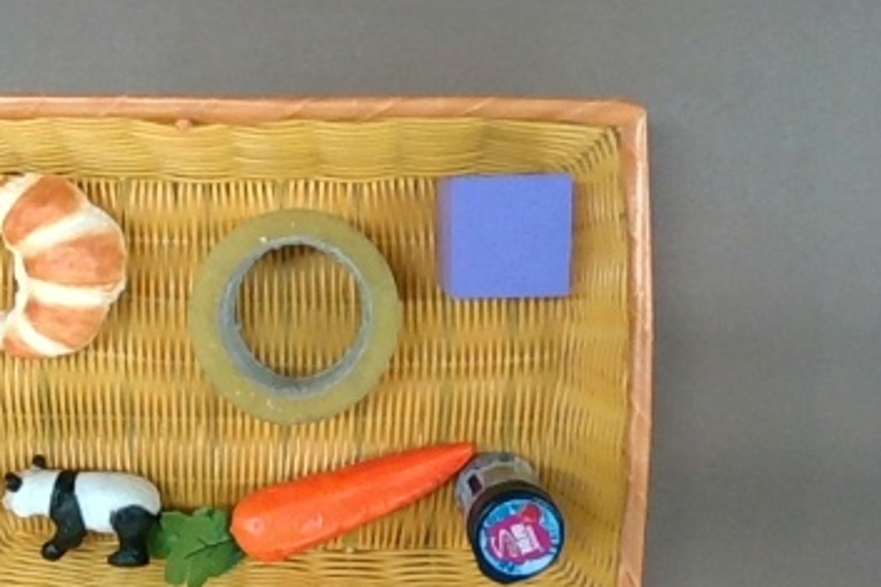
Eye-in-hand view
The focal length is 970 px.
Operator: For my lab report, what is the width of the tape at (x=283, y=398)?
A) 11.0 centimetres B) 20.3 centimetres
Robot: A
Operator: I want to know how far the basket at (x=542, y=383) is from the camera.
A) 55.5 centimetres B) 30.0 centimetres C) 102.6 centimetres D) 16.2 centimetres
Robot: A
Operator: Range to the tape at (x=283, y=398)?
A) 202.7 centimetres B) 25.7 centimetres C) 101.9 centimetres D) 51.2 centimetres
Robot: D
